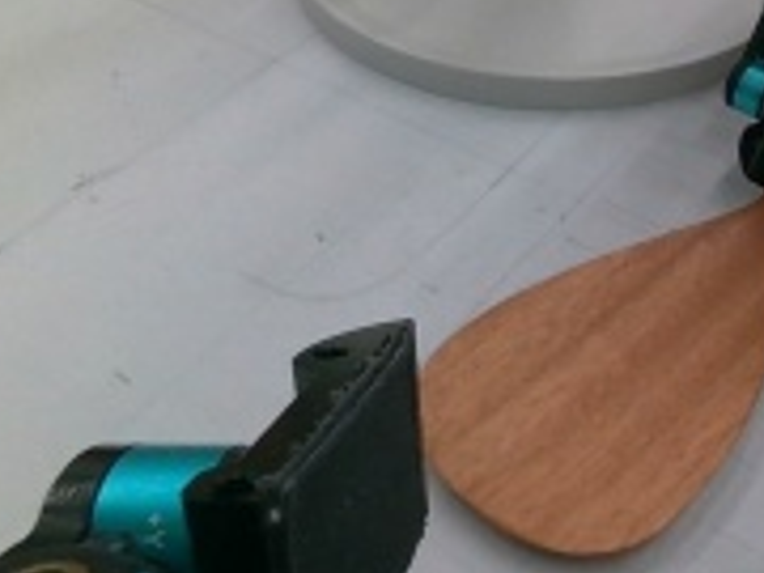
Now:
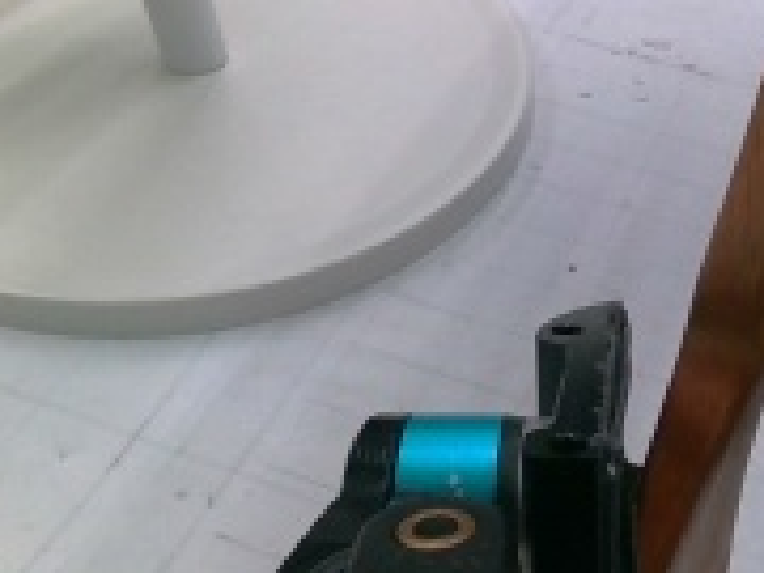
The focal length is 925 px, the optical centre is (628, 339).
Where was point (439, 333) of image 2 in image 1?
[732, 134]
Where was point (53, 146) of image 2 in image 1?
out of view
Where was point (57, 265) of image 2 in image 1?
[461, 48]
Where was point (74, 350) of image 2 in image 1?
[466, 110]
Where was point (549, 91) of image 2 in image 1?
out of view
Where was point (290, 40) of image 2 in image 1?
out of view
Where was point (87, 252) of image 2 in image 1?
[481, 42]
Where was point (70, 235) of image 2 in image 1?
[469, 30]
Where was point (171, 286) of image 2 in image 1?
[542, 71]
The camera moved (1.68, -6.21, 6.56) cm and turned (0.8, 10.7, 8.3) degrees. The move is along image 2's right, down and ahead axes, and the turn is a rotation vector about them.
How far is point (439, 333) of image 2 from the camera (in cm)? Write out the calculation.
In image 1: (732, 134)
Lens distortion: small
With the camera's turn undone = (732, 134) rotated by (-0.8, -10.7, -8.3) degrees = (530, 147)
Disparity in y = 147 - 333 = -186 px
Pixels from centre = 147 - 339 = -192 px
Depth = (focal length * move down - pixels from centre * move ahead) / disparity = (925 * (-6.21) - (-192) * 6.56) / (-186) = (-5744.25 - (-1259.52)) / (-186) = -4484.73 / (-186) = 24.1 cm
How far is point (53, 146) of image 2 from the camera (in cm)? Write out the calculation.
In image 1: out of view, so can't triangulate
Depth by eye ~ 25.7 cm
